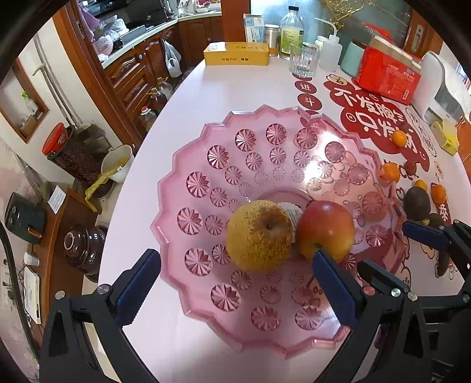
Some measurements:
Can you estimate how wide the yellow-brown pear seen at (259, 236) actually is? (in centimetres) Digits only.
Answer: 6.1
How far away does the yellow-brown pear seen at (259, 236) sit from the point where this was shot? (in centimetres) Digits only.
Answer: 15.0
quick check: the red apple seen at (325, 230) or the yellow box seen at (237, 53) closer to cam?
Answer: red apple
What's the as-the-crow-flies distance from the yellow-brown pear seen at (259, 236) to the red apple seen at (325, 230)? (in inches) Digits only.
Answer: 2.7
